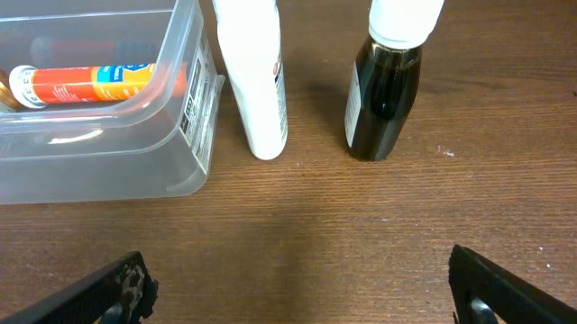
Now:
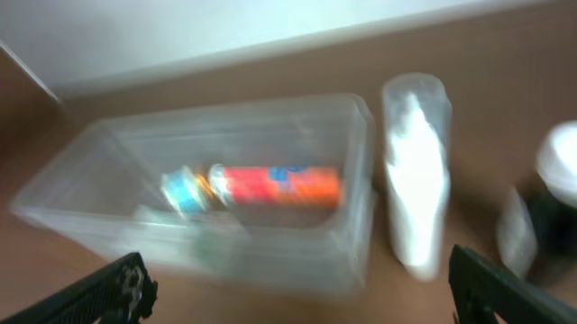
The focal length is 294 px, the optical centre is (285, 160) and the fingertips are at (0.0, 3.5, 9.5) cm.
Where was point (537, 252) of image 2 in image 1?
[362, 116]
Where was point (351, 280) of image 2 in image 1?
[190, 165]
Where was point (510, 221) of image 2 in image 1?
[351, 98]
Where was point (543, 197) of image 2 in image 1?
[370, 55]
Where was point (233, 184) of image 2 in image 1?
[46, 89]
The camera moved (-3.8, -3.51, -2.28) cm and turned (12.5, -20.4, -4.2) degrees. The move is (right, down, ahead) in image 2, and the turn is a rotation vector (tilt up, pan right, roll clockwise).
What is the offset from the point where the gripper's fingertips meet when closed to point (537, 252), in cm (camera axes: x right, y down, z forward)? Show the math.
In image 1: (362, 116)
Lens distortion: small
Corrected for the turn = (362, 116) rotated by (-12.5, 20.4, 4.2) degrees = (492, 190)
Disparity in y = 190 − 252 = -62 px
Pixels from centre = 190 − 160 = 30 px
Depth = (focal length × move down − pixels from centre × move ahead) ÷ disparity = (294 × (-3.51) − 30 × (-2.28)) ÷ (-62) = (-1031.94 − (-68.4)) ÷ (-62) = -963.54 ÷ (-62) = 15.5 cm
Right of the camera ≈ 13.5 cm
Down from the camera ≈ 4.9 cm
From the fingertips = (right, down, depth) − fingertips = (13.5, 4.9, 15.5) − (0.0, 3.5, 9.5) = (13.5, 1.4, 6.0) cm
Between the fingers? no
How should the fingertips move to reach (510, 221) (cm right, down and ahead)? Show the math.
In image 1: (351, 98)
Lens distortion: small
Corrected for the turn = (351, 98) rotated by (-12.5, 20.4, 4.2) degrees = (476, 169)
Disparity in y = 169 − 221 = -52 px
Pixels from centre = 169 − 160 = 9 px
Depth = (focal length × move down − pixels from centre × move ahead) ÷ disparity = (294 × (-3.51) − 9 × (-2.28)) ÷ (-52) = (-1031.94 − (-20.52)) ÷ (-52) = -1011.42 ÷ (-52) = 19.5 cm
Right of the camera ≈ 15.2 cm
Down from the camera ≈ 4.1 cm
From the fingertips = (right, down, depth) − fingertips = (15.2, 4.1, 19.5) − (0.0, 3.5, 9.5) = (15.2, 0.6, 10.0) cm
Between the fingers? no
